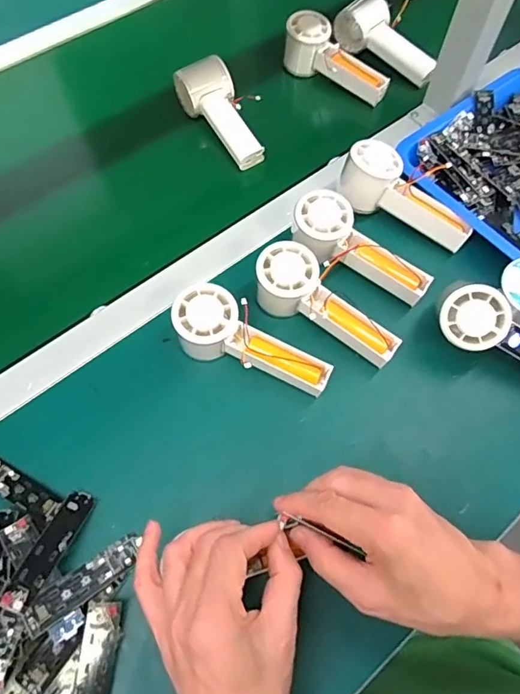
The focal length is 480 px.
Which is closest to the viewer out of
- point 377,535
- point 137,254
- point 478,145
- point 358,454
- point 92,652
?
point 377,535

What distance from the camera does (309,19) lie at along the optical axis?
1.947 feet

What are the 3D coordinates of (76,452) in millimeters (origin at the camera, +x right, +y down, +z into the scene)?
(-162, 92, 439)

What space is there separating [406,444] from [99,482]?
27.3 cm

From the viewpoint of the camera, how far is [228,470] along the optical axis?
43.9 centimetres

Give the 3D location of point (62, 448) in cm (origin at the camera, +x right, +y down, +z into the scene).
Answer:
(-17.6, 8.8, 44.1)

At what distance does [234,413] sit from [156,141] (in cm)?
79.8

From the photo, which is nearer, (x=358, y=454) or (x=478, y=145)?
(x=358, y=454)

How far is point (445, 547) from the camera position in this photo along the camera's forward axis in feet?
1.001

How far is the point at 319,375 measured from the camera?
429 millimetres

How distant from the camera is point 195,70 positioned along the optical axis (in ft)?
1.834

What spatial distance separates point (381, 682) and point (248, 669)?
20.1cm

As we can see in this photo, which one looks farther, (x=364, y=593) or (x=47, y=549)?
(x=47, y=549)

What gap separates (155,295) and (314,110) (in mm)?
402

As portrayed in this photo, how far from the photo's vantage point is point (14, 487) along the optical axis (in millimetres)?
424

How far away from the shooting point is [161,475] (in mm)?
436

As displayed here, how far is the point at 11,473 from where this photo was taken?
1.414 ft

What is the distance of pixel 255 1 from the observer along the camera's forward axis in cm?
82.0

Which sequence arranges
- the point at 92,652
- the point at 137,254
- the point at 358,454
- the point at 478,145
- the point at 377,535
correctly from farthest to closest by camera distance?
the point at 137,254
the point at 478,145
the point at 358,454
the point at 92,652
the point at 377,535

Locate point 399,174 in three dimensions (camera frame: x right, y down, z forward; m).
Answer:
(0.146, -0.182, 0.485)

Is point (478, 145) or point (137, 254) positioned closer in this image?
point (478, 145)

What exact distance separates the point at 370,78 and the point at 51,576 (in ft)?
2.083

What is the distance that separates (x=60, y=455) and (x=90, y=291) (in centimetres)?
68.9
